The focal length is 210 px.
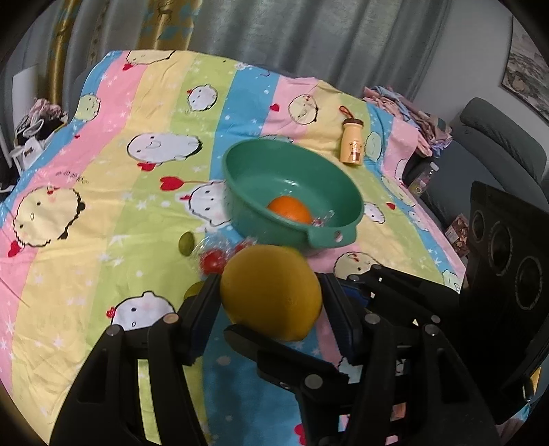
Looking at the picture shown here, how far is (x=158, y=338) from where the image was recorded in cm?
6.0

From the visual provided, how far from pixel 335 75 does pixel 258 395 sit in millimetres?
1253

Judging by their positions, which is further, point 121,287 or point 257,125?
point 257,125

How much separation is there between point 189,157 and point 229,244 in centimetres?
23.8

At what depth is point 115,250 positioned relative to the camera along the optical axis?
19.4 centimetres

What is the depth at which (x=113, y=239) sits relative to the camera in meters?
0.201

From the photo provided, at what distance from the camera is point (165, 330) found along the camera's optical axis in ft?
0.214

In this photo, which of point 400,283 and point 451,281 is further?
point 451,281

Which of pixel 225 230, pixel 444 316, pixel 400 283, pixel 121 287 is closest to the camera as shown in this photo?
pixel 444 316

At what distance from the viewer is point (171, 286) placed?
0.195 meters

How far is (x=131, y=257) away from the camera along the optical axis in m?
0.197

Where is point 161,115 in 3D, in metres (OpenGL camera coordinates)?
(-0.291, 0.279, -0.429)

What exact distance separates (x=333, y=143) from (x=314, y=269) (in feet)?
1.565

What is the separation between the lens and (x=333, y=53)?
0.775 metres

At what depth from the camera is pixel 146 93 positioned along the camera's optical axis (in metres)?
0.384

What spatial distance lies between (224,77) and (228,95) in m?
0.056

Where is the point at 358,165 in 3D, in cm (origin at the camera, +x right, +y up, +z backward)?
(25.5, 18.2, -59.7)

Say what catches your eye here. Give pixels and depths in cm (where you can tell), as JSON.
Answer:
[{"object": "big yellow fruit", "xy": [270, 292], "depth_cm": 9.0}, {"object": "wrapped red fruits", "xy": [213, 262], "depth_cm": 20.7}, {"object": "green fruit", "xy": [191, 291]}]
